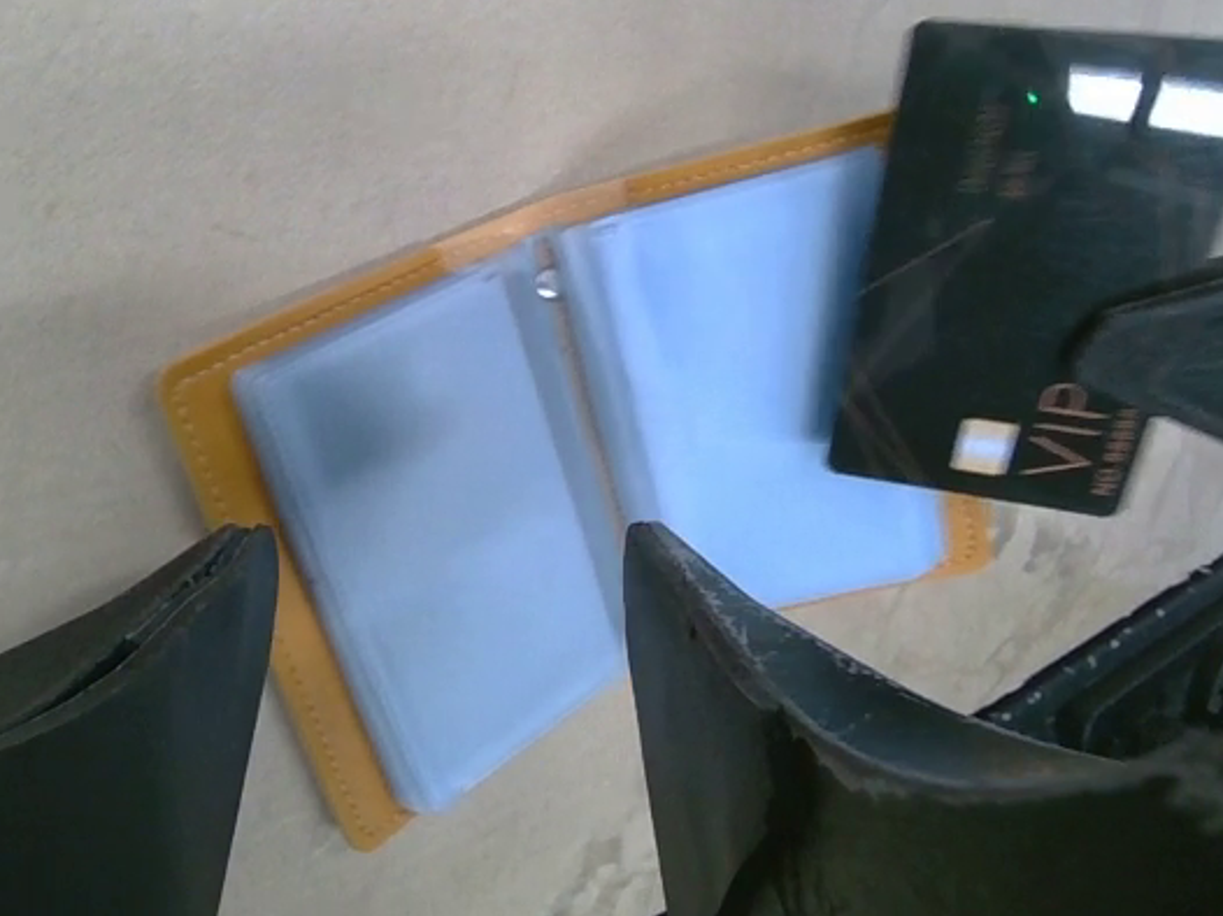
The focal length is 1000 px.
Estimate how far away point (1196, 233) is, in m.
0.16
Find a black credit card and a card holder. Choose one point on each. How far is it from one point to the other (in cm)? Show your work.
Black credit card: at (1075, 136), depth: about 15.8 cm
Card holder: at (547, 382), depth: about 19.4 cm
Difference in the image plane: about 9.1 cm
Depth difference = 19.4 - 15.8 = 3.6 cm
Total distance = sqrt(difference in the image plane^2 + depth difference^2) = sqrt(9.1^2 + 3.6^2) = 9.8 cm
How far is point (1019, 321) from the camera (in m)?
0.17
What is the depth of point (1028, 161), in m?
0.16
